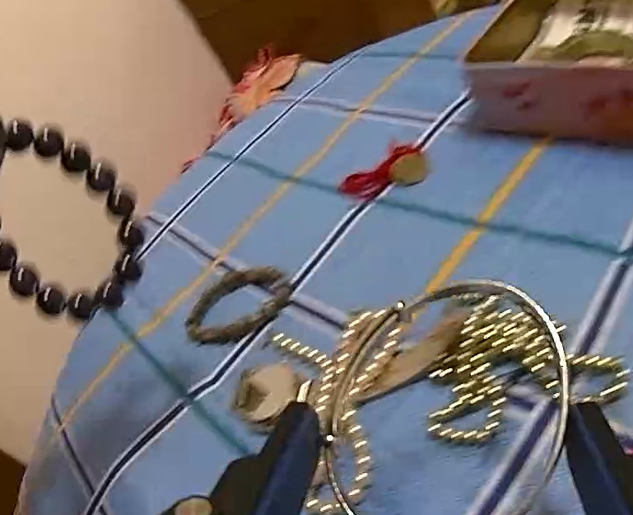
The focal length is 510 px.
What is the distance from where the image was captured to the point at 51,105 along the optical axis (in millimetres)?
1093

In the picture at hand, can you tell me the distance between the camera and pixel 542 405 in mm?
164

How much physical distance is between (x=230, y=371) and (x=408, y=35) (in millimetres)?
346

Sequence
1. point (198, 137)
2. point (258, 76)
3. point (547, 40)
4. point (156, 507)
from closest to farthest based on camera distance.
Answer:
1. point (156, 507)
2. point (547, 40)
3. point (258, 76)
4. point (198, 137)

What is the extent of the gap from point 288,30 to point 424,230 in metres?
1.21

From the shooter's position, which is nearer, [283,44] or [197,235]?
[197,235]

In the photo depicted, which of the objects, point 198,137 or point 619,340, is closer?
point 619,340

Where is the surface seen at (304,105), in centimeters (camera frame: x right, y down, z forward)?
(-1.4, -13.2, 42.8)

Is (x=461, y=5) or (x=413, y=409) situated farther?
(x=461, y=5)

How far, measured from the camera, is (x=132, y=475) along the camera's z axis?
0.23 metres

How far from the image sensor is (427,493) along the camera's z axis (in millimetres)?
163

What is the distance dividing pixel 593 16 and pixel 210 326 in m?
0.35

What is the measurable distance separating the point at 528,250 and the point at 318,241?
12.5cm

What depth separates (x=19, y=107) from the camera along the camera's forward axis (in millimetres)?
1025

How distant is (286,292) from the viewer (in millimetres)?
277

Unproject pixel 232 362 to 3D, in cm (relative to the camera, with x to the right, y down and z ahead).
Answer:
(-4.6, 5.4, 26.4)

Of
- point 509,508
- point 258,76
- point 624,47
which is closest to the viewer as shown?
point 509,508

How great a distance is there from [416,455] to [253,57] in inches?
56.44

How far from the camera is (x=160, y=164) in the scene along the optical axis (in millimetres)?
1366

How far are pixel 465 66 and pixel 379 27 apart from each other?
1.02 metres

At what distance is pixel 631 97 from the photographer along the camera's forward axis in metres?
0.21

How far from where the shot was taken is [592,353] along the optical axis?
0.17m

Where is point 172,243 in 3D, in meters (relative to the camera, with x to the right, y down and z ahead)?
(-0.111, -0.011, 0.377)
